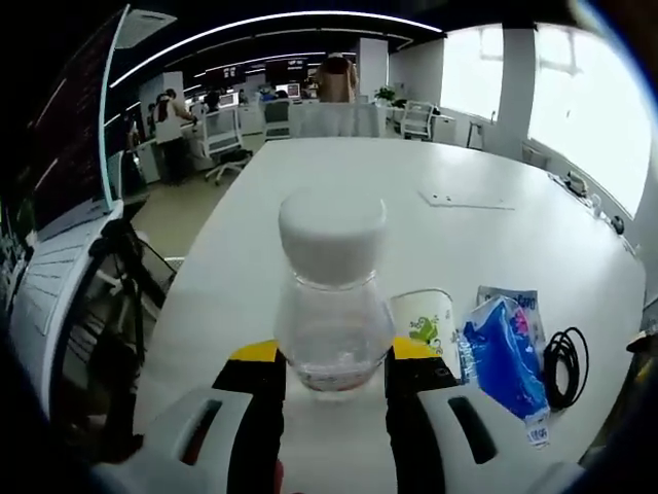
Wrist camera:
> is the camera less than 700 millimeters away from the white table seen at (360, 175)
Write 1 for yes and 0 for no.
1
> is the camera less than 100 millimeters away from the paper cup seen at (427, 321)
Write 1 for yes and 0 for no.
0
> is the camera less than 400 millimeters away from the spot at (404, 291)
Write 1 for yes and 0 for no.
1
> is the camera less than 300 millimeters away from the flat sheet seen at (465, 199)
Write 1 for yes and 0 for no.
0
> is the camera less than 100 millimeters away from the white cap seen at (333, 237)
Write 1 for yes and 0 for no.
1
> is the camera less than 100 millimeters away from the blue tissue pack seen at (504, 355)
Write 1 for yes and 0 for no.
0
